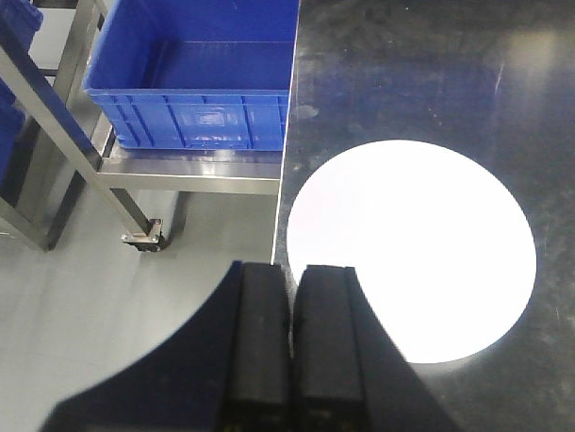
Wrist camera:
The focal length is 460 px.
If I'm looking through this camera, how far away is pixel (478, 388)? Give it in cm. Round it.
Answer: 33 centimeters or so.
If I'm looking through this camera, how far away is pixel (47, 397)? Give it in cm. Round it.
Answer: 113 centimeters or so.
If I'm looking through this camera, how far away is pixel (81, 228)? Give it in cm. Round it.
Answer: 135 centimeters or so.
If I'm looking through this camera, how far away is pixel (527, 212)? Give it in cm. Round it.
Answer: 39 centimeters or so.
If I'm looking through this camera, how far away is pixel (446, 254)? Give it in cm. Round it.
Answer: 38 centimeters or so.
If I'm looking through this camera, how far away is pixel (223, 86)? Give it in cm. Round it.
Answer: 101 centimeters or so.
